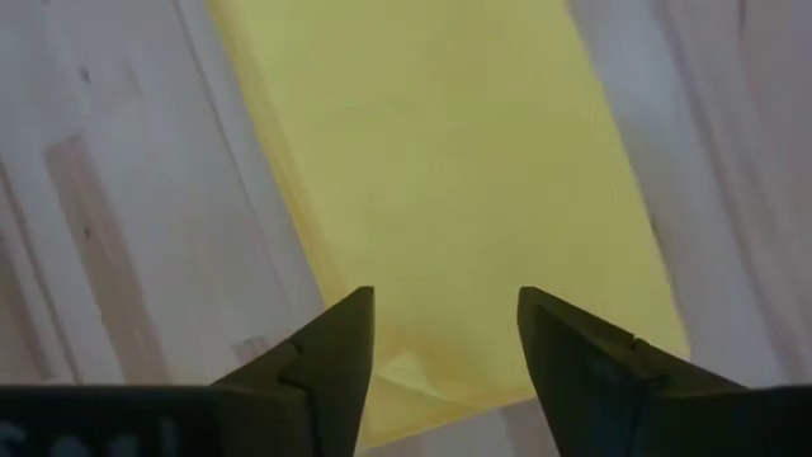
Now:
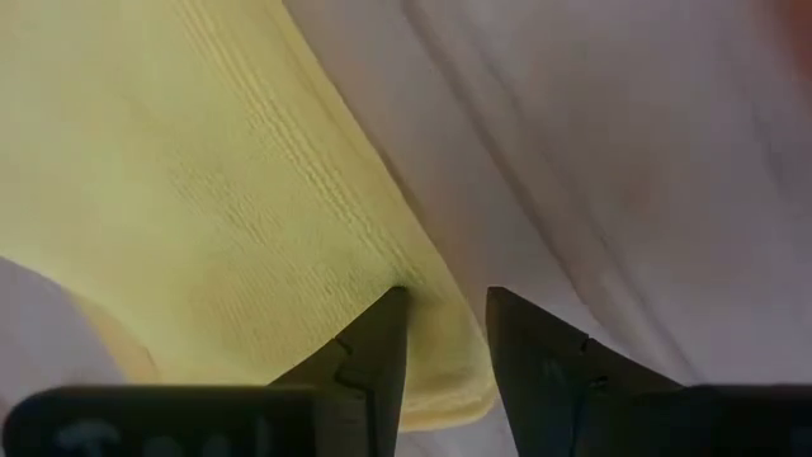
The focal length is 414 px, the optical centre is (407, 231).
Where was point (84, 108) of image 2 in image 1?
[409, 121]
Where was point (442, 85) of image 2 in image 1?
[713, 174]
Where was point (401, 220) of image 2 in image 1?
[652, 257]
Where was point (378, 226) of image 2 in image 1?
[633, 258]
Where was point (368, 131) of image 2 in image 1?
[646, 191]
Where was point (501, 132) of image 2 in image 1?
[748, 213]
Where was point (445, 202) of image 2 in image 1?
[690, 251]
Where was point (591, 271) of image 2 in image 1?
[791, 321]
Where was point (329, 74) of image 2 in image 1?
[630, 147]
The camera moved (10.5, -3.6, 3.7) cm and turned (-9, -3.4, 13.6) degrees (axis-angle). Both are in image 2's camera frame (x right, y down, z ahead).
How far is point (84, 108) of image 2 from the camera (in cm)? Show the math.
In image 1: (409, 121)
Lens distortion: small
Corrected for the turn = (409, 121) rotated by (9, 3.4, -13.6) degrees = (399, 48)
Shift in x = 399 - 84 = 315 px
Pixels from centre = 399 - 407 = -8 px
Depth = (focal length · move right - pixels from centre · move ahead) / shift = (414 · 10.5 - (-8) · 3.7) / 315 = (4347 - (-29.6)) / 315 = 4376.6 / 315 = 13.9 cm
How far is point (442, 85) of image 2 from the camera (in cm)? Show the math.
In image 1: (713, 174)
Lens distortion: small
Corrected for the turn = (713, 174) rotated by (9, 3.4, -13.6) degrees = (737, 20)
Shift in x = 737 - 442 = 295 px
Pixels from centre = 737 - 407 = 330 px
Depth = (focal length · move right - pixels from centre · move ahead) / shift = (414 · 10.5 - 330 · 3.7) / 295 = (4347 - 1221) / 295 = 3126 / 295 = 10.6 cm
